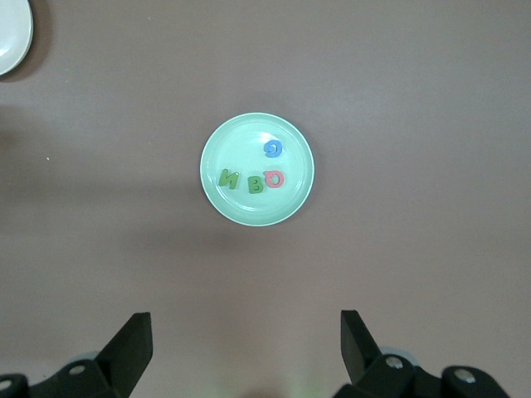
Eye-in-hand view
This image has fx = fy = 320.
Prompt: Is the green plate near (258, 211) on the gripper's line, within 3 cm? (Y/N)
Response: Y

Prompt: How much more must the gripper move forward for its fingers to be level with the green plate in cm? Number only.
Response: 42.4

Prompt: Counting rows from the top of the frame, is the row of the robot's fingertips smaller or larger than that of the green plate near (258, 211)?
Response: larger

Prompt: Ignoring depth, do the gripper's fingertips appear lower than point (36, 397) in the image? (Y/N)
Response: N

